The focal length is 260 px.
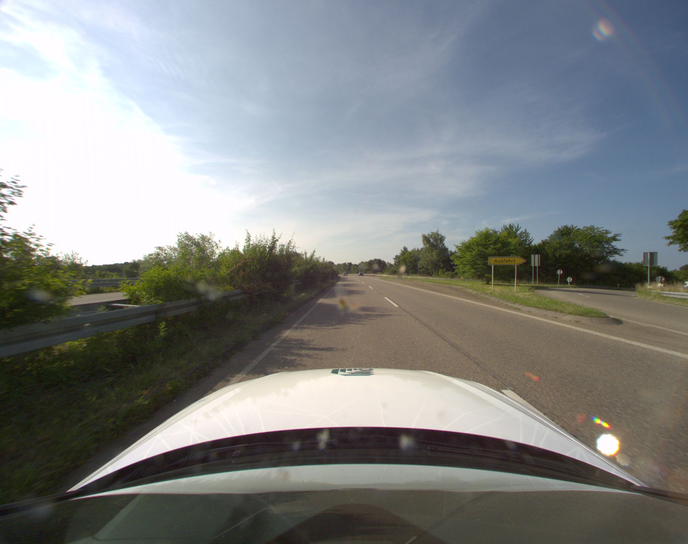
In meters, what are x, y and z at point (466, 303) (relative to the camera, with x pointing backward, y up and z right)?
(-11.42, -1.44, 5.24)

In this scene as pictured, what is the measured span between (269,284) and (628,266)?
71.7 meters

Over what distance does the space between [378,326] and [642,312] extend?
1037 cm

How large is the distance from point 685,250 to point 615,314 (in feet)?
86.5

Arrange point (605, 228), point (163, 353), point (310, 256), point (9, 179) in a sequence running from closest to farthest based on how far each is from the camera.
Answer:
point (9, 179), point (163, 353), point (310, 256), point (605, 228)

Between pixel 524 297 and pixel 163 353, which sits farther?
pixel 524 297

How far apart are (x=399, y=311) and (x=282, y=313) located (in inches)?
165

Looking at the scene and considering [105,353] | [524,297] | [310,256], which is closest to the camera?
[105,353]

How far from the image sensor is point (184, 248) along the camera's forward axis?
6.03 meters

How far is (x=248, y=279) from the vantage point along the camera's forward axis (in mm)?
8678

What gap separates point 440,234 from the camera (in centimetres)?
5790

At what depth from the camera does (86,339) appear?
11.4 feet

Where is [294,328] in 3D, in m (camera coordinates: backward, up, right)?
(-6.95, -1.55, -1.46)

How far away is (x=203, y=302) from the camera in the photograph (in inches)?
238

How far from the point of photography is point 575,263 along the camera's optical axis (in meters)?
44.5

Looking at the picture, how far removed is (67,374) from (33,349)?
428 mm

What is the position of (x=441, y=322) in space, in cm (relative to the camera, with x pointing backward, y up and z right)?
(-749, -149, 269)

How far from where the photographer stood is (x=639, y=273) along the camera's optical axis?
165 feet

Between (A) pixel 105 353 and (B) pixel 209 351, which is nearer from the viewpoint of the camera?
(A) pixel 105 353

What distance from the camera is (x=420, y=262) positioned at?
2370 inches

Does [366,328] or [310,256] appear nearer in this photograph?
[366,328]

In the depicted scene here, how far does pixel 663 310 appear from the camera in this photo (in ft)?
34.9

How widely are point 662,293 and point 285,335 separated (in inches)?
975
